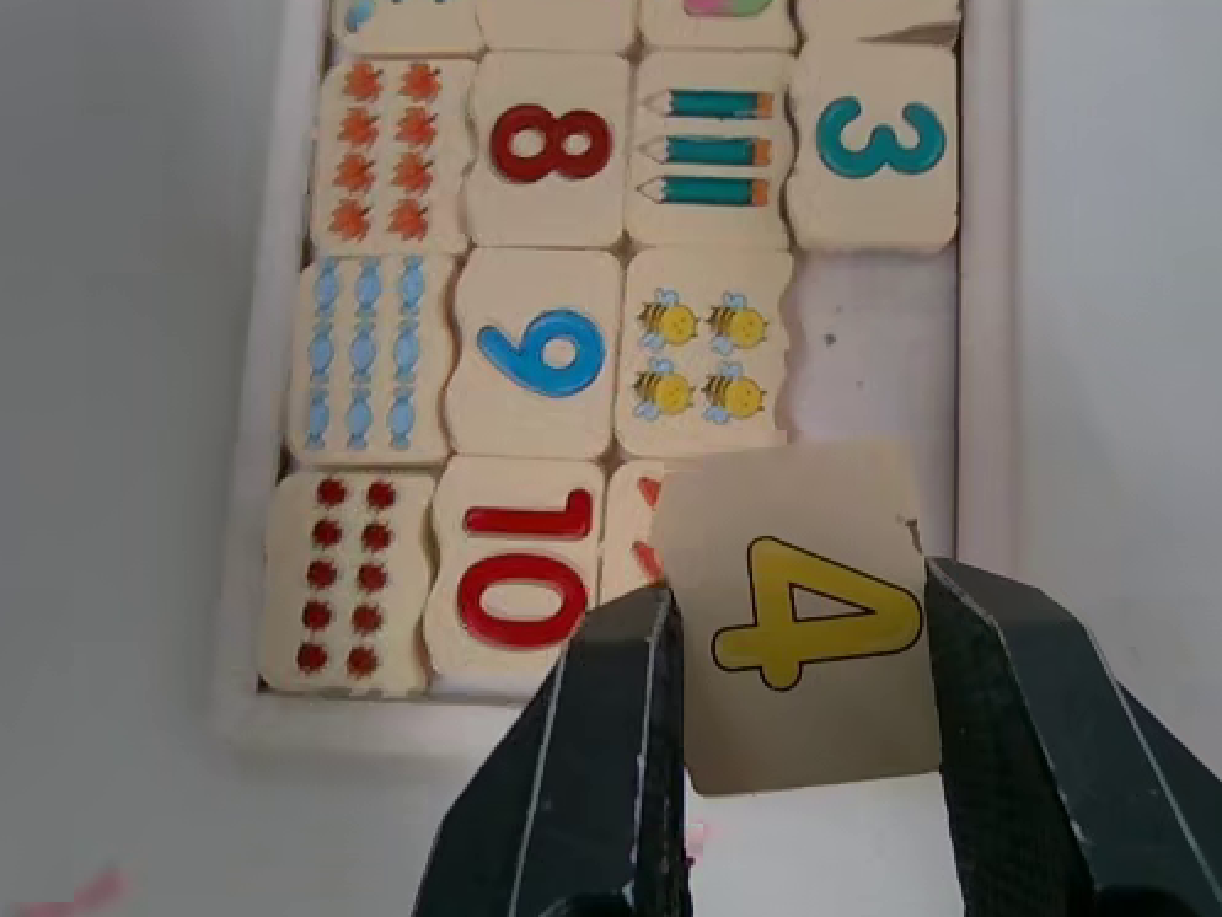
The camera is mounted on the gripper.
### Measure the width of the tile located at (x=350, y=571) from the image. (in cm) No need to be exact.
The tile located at (x=350, y=571) is roughly 3 centimetres across.

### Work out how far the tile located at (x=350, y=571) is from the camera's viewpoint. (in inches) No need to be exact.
The z-distance from the camera to the tile located at (x=350, y=571) is 6 inches.

